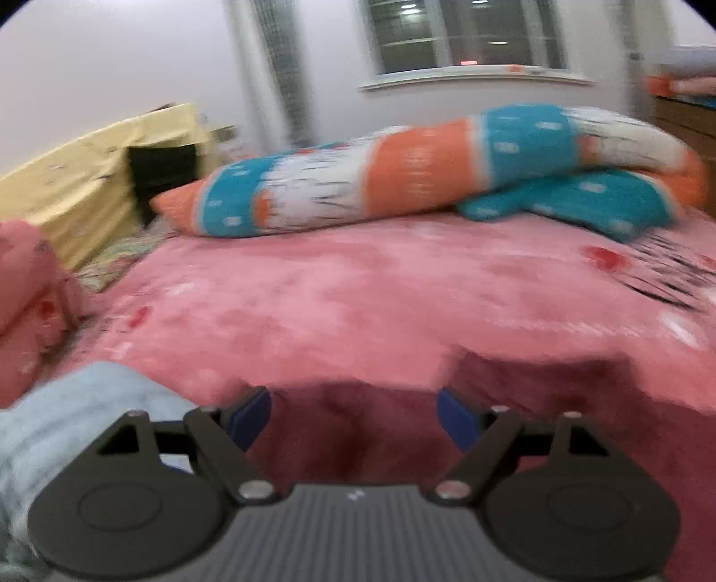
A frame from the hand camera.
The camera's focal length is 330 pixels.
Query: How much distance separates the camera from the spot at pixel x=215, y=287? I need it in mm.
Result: 519 millimetres
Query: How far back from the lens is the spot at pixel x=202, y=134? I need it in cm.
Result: 125.0 centimetres
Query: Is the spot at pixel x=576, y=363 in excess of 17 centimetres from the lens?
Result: Yes
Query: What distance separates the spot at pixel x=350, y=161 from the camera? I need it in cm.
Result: 57.9 centimetres
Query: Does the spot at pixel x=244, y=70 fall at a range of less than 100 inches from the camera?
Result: Yes
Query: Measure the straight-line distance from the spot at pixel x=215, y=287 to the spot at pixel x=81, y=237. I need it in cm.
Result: 72.1 centimetres
